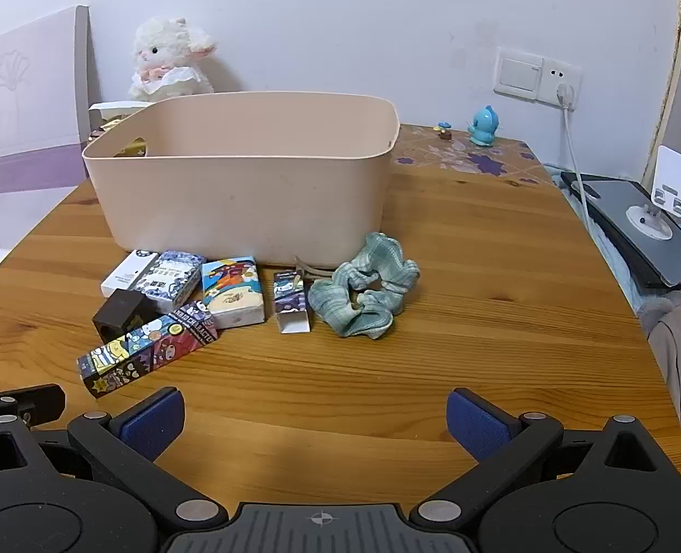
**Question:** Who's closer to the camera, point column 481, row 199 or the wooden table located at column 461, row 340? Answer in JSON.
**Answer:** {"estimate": "wooden table located at column 461, row 340"}

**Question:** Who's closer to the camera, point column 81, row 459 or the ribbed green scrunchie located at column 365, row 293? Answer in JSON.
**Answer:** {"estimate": "point column 81, row 459"}

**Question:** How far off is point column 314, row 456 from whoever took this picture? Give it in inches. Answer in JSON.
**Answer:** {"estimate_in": 9}

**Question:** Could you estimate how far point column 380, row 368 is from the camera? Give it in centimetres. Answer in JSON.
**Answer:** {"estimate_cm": 30}

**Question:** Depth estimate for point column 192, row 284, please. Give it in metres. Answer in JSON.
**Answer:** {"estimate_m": 0.35}

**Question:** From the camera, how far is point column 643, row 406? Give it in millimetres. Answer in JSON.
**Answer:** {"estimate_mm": 264}

